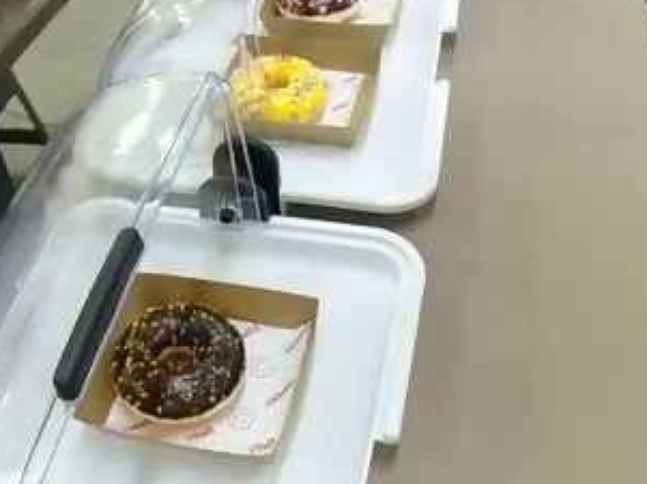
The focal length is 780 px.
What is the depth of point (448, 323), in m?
0.571
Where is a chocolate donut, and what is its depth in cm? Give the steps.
Location: (179, 358)
Edge pixels: (112, 361), (243, 361)
Apparent span = 243 − 112 = 131 px
Actual span ≈ 9.1 cm
Depth = focal length × actual span ÷ apparent span = 780 × 9.1 ÷ 131 = 54.2 cm
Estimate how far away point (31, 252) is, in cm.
40.9
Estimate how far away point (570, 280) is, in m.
0.588
